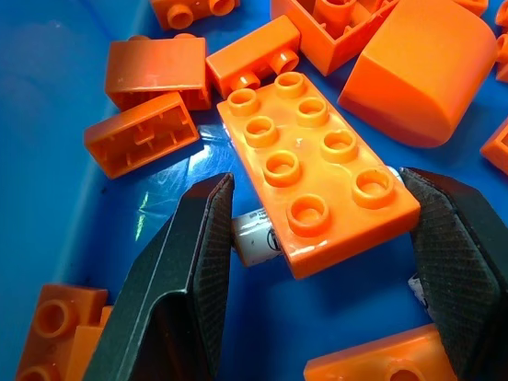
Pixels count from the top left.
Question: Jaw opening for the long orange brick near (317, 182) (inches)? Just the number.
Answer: 1.2

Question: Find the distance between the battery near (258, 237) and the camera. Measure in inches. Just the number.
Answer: 3.7

